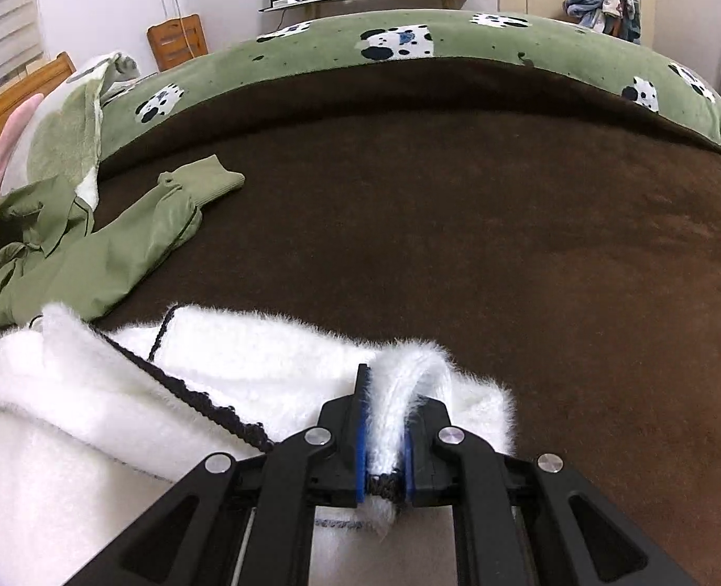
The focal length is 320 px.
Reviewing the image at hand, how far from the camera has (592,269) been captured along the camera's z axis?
18.1 cm

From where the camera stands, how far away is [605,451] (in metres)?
0.110

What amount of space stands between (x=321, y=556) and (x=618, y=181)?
39.0 cm

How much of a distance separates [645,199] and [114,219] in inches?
25.14

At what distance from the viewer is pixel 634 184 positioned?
0.236m

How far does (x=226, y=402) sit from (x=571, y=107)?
50.4 cm

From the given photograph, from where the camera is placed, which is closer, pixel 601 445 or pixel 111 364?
pixel 601 445

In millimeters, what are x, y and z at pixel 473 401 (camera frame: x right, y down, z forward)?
(50, 48, 131)

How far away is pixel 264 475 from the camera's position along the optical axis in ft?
0.209

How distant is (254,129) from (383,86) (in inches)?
7.62

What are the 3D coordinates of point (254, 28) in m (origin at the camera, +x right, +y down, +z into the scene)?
(-0.644, -1.533, 1.336)

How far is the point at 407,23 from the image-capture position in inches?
12.95

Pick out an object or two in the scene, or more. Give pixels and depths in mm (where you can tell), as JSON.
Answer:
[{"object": "green panda quilt", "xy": [434, 46], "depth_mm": 309}, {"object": "white sweater", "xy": [94, 413]}, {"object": "brown cover", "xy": [539, 255], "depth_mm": 196}]

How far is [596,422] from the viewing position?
120mm

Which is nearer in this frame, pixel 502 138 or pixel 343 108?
pixel 502 138

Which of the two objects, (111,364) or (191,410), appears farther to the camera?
(111,364)

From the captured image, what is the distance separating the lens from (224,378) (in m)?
0.154

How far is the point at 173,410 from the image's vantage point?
148mm
